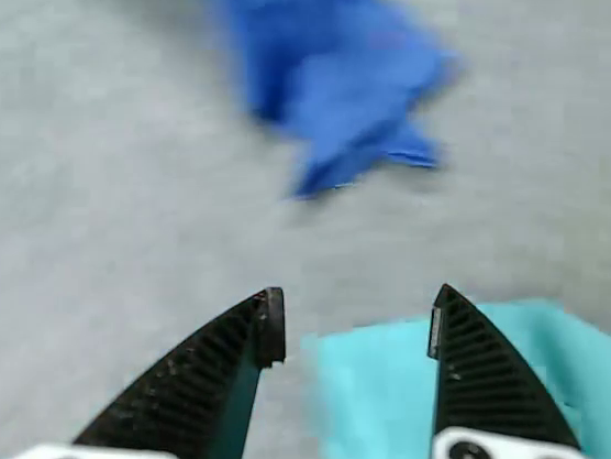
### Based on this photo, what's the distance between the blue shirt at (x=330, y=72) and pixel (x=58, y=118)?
approx. 189 millimeters

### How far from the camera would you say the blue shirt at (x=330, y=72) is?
approx. 306 millimeters

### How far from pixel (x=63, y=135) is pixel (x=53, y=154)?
approx. 14 millimeters

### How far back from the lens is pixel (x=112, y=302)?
approx. 329 millimeters

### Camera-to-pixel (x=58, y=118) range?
approx. 342 millimeters

